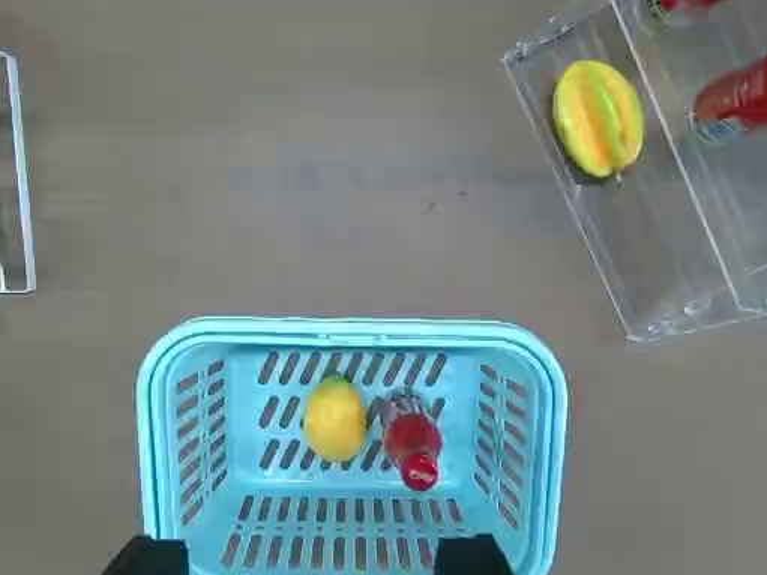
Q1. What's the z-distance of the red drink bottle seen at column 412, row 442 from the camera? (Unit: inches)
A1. About 18.3 in.

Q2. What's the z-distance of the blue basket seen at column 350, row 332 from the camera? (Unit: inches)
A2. About 16.8 in.

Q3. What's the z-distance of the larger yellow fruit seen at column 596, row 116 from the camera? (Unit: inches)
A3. About 19.9 in.

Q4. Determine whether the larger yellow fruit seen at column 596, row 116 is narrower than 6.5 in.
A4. Yep.

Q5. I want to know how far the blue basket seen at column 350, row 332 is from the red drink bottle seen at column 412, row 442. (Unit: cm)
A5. About 10.5 cm.

